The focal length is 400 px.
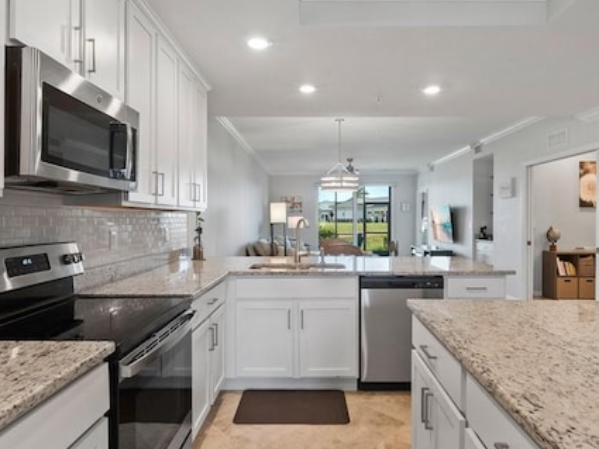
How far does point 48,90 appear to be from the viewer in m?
1.26

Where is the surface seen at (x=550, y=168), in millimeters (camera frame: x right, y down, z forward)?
(3850, -865, 6013)

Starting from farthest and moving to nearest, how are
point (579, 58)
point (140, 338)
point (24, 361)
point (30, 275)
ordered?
point (579, 58), point (30, 275), point (140, 338), point (24, 361)

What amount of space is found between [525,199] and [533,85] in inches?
101

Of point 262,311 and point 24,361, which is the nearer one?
point 24,361

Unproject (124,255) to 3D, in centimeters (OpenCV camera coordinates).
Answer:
(-109, 19, 253)

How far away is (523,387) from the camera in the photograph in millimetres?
836

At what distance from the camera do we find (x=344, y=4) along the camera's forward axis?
222 centimetres

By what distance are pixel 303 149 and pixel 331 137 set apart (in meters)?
1.26

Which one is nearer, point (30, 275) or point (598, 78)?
point (30, 275)

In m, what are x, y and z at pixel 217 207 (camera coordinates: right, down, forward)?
(-1.01, -0.21, 4.96)

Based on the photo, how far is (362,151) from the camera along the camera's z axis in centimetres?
778

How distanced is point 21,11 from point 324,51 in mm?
1749

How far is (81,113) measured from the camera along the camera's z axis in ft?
4.80

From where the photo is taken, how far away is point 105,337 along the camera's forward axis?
4.11 feet

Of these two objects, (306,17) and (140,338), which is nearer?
(140,338)

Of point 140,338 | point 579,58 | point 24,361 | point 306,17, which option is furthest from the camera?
point 579,58

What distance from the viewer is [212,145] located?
463cm

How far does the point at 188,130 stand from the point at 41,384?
2263mm

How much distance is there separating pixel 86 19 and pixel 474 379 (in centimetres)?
187

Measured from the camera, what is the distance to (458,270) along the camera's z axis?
9.30ft

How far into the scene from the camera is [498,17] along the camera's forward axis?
2194 millimetres

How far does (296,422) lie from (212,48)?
8.03 ft
